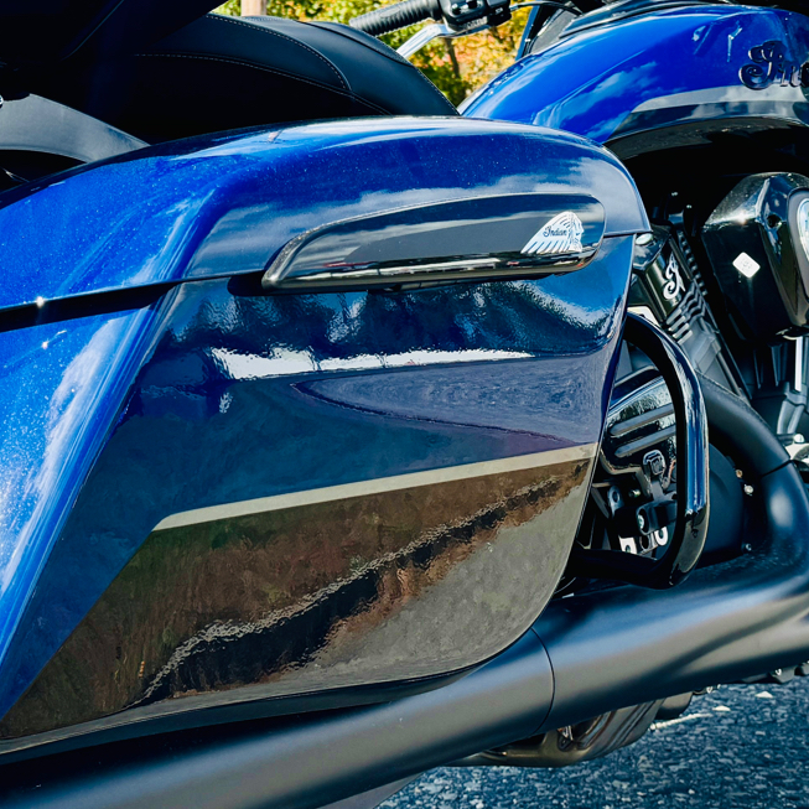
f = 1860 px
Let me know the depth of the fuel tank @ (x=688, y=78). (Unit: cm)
Around 202.4 centimetres.
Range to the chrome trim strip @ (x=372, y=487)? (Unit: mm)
Around 1287 millimetres.
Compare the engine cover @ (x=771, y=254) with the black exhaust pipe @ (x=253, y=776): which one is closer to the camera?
The black exhaust pipe.
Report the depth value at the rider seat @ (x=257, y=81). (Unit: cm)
Around 156.0 centimetres.
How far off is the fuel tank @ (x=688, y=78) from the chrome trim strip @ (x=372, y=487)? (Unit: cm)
Around 88.8 centimetres.
